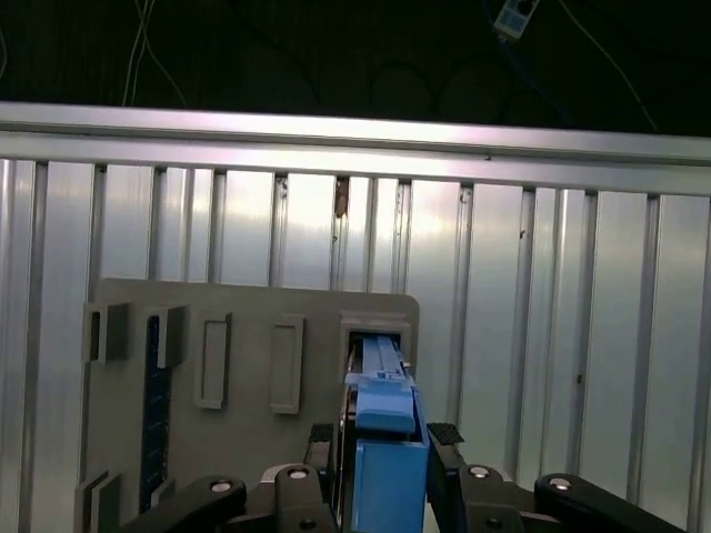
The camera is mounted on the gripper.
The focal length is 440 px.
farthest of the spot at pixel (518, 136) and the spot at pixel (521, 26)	spot at pixel (521, 26)
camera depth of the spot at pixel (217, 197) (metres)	0.290
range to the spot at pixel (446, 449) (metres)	0.131
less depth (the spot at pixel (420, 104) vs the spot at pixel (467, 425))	spot at pixel (467, 425)
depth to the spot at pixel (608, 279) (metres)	0.283
